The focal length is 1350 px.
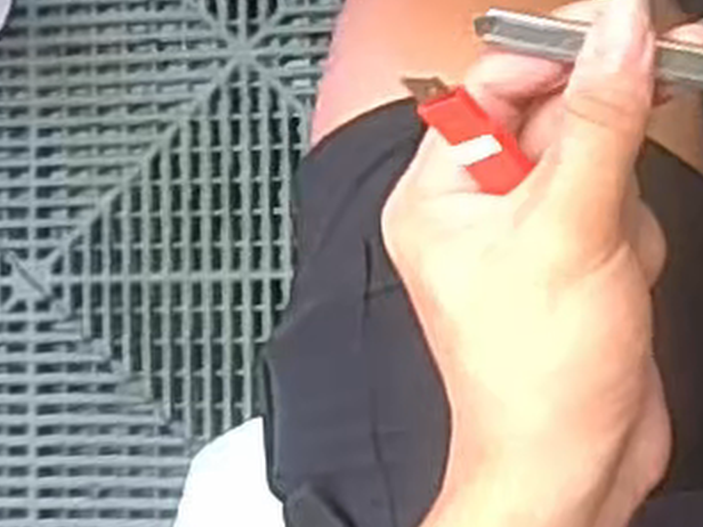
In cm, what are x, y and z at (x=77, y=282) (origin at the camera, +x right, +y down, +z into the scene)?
(-17.1, 1.1, 86.5)

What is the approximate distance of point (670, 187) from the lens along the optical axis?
56.3cm

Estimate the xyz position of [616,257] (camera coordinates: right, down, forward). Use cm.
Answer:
(6.7, -0.2, 34.0)

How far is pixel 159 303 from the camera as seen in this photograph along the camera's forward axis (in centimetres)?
85.6

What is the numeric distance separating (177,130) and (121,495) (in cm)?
23.1

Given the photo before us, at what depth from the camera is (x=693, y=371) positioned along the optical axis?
565mm

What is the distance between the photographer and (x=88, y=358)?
2.852 feet

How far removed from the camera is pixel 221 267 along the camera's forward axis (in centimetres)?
85.0

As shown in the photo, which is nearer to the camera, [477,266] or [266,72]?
[477,266]

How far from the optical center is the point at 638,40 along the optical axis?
350mm

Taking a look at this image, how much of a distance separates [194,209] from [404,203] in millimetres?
487

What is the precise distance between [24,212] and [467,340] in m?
0.576

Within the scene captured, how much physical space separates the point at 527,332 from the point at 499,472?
0.037m

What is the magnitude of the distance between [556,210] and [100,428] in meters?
0.583

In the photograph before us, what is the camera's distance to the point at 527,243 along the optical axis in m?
0.342

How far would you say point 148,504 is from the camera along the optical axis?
2.844 ft

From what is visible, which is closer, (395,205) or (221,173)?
(395,205)

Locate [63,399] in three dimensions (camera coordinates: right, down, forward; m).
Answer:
(-0.180, 0.084, 0.872)

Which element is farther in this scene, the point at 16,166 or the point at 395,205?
the point at 16,166

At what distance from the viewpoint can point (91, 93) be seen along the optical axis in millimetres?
870
